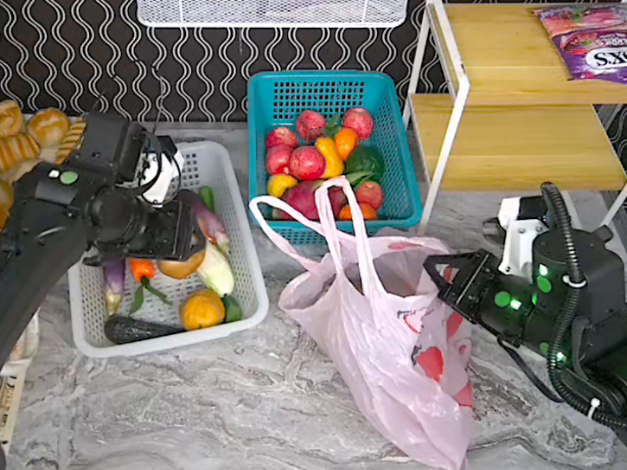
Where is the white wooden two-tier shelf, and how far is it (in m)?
(506, 96), 0.805 m
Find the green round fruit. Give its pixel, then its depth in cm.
(363, 162), 109.5 cm
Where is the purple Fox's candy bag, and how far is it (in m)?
(611, 41), 0.822 m
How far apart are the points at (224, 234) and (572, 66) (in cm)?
53.6
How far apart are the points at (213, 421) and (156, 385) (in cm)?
9.7
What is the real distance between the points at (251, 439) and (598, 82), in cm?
64.2
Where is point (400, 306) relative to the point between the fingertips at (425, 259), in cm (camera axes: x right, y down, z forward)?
-3.7, 4.8, -3.7
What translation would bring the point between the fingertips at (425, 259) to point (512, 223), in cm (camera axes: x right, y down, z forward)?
7.1, -4.4, -6.9
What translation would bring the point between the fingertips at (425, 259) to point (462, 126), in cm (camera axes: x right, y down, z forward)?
7.1, -16.1, 9.1
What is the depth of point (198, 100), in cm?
123.2
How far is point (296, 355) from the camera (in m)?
0.944
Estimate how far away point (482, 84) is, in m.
0.813
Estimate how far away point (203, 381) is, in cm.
91.7
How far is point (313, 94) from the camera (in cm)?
119.2
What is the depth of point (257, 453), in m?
0.860
